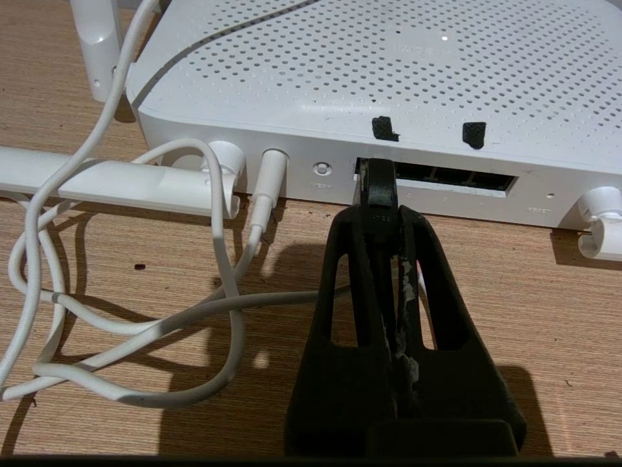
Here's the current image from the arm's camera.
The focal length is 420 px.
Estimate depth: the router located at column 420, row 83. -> Approximately 14.8 cm.
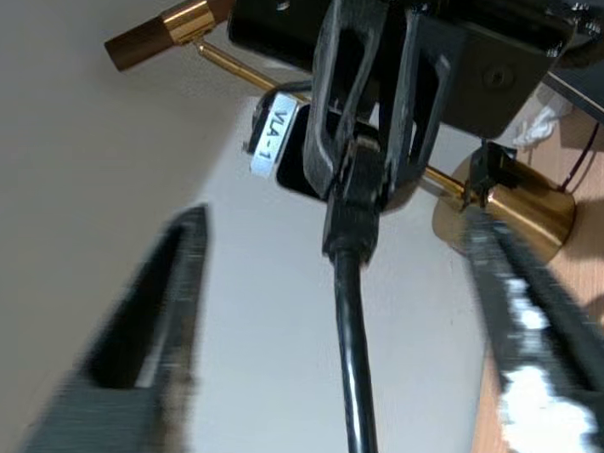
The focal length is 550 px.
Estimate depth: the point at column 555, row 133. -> Approximately 73.0 cm.
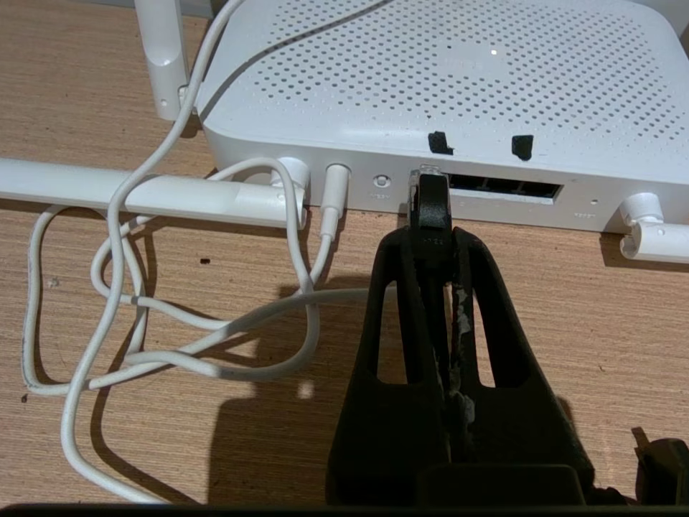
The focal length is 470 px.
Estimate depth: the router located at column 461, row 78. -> Approximately 17.8 cm.
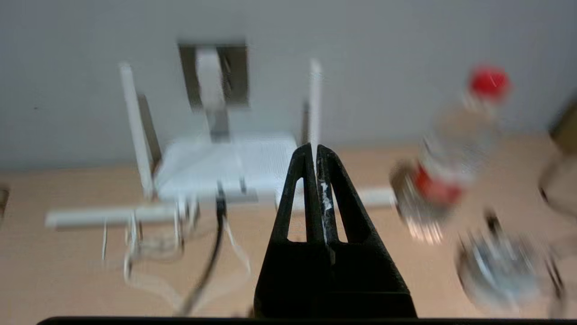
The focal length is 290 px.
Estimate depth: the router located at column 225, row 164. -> Approximately 42.7 cm.
